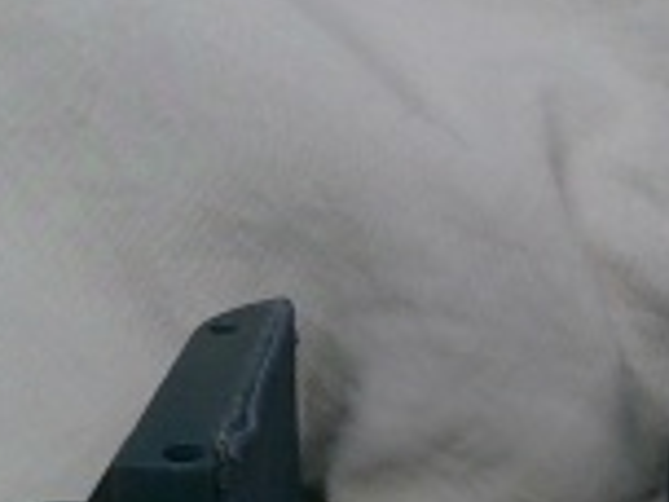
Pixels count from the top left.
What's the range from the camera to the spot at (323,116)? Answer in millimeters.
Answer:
127 millimetres
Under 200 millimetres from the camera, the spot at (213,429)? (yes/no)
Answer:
yes
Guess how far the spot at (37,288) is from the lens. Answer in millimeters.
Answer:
114 millimetres
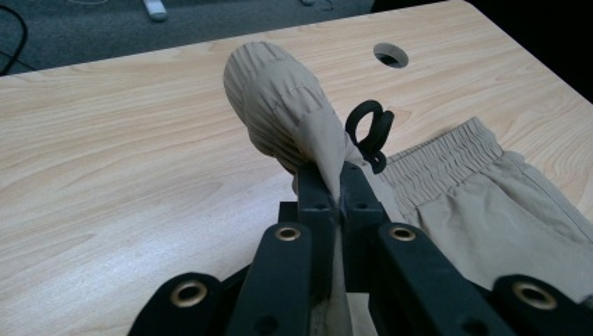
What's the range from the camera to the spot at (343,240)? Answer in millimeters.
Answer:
83 millimetres
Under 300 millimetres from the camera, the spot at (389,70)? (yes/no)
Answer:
no
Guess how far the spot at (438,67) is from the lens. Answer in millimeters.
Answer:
409 millimetres
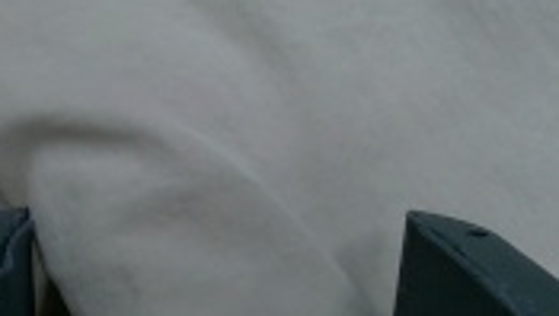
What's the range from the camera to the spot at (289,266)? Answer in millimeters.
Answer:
98 millimetres
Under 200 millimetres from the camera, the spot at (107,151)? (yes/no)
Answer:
yes
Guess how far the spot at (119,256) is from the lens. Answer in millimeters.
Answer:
91 millimetres
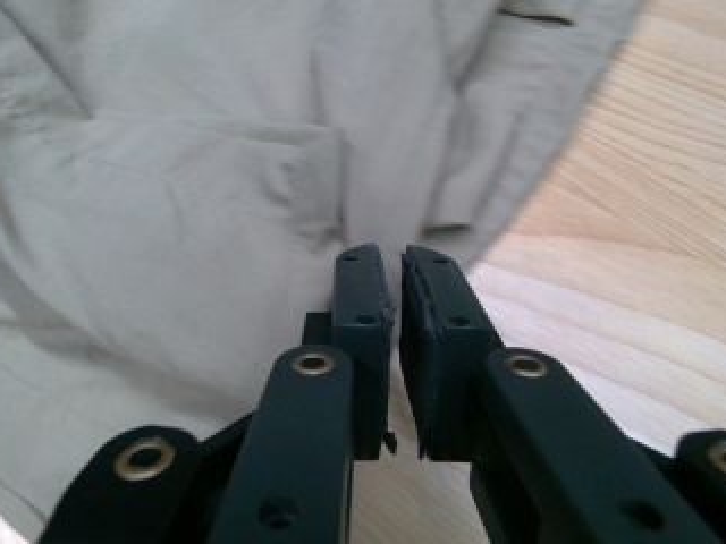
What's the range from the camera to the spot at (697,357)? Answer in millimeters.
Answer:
122 millimetres
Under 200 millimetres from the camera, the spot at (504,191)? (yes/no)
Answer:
yes
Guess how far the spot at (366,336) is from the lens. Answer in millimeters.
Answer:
75 millimetres
